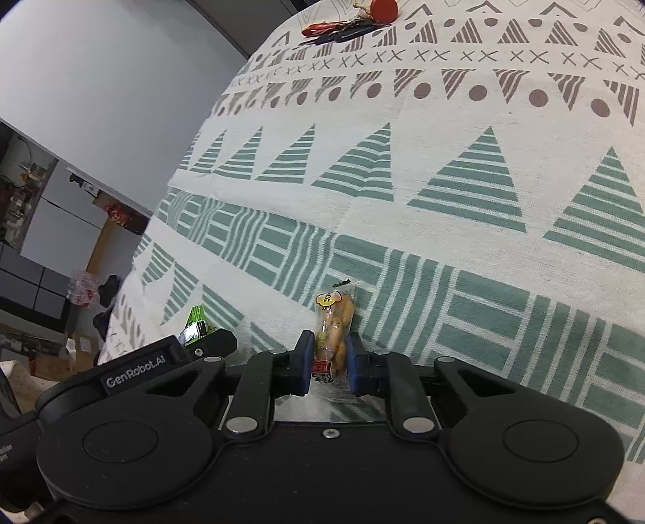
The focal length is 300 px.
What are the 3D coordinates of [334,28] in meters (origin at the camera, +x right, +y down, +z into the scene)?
(0.004, -0.319, 0.314)

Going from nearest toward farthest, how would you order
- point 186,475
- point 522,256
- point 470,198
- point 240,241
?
point 186,475 → point 522,256 → point 470,198 → point 240,241

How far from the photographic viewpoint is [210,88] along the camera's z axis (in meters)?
1.179

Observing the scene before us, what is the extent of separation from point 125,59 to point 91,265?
1732 millimetres

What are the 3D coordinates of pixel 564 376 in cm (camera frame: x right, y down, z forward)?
(10.3, 4.9, 9.6)

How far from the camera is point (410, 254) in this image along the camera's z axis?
0.162 m

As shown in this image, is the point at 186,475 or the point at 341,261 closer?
the point at 186,475

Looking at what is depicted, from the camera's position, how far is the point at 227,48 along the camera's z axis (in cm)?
115.1

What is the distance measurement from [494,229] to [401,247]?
5.3 centimetres

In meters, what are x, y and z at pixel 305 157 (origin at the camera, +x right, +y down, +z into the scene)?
(-0.022, -0.091, 0.245)

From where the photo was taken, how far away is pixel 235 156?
31.7 cm

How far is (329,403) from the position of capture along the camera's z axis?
159 millimetres

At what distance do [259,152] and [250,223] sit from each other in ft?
0.290

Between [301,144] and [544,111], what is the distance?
0.202 metres

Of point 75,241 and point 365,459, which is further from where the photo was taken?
point 75,241

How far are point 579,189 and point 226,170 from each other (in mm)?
326

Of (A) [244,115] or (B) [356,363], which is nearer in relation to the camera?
(B) [356,363]

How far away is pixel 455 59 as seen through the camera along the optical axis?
0.197 metres

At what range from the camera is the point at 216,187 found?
315 millimetres

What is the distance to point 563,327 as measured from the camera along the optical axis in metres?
0.103

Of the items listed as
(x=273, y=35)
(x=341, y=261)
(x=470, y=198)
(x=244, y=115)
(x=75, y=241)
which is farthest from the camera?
(x=75, y=241)

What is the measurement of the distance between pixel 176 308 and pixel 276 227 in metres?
0.147

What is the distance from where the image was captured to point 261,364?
88mm
